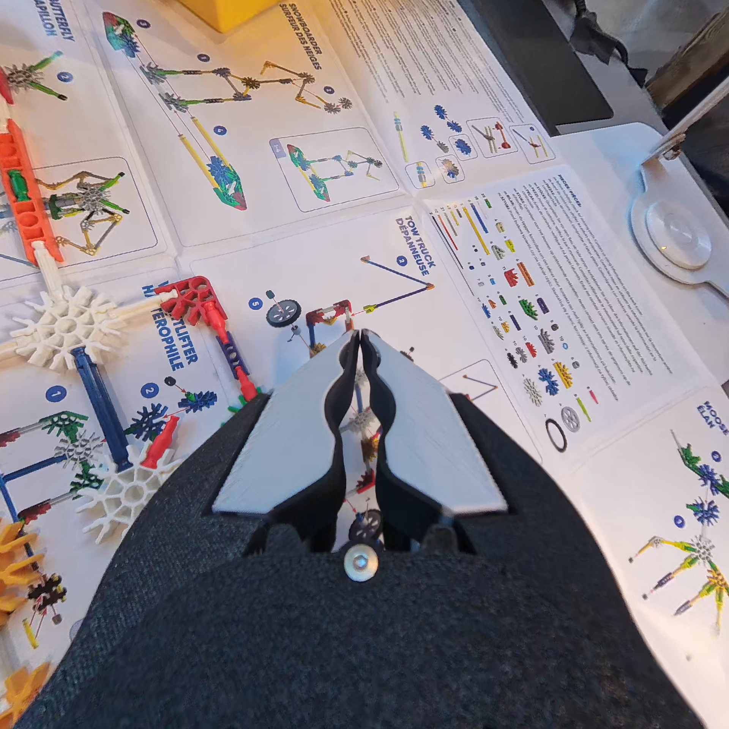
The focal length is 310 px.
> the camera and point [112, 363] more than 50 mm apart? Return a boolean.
True
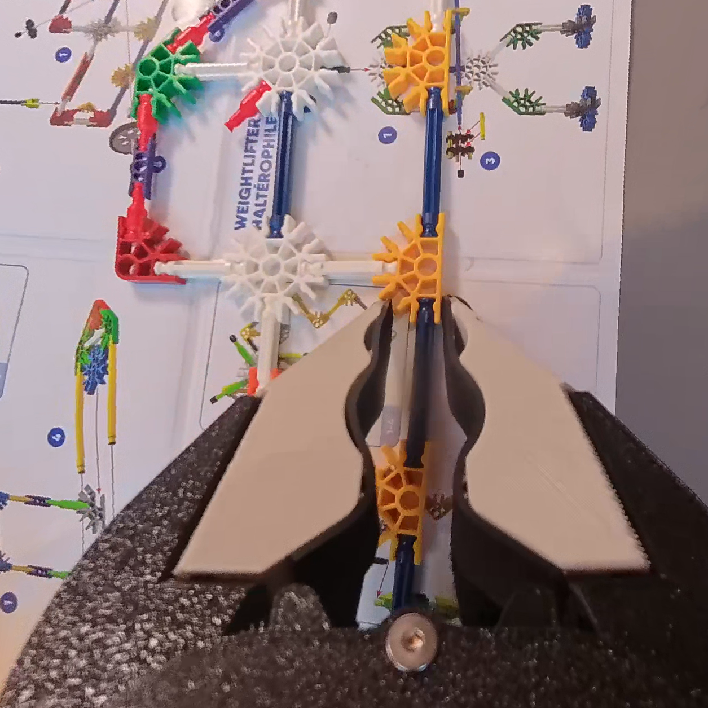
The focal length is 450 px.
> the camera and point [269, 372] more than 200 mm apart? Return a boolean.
False
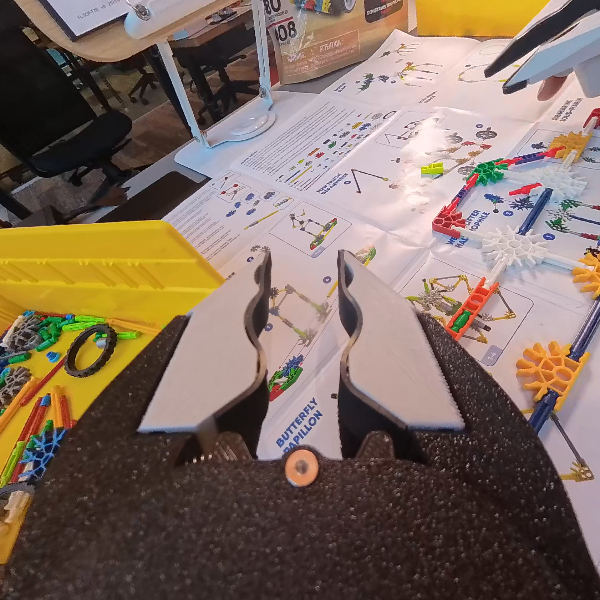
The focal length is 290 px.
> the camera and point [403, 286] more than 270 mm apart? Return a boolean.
False
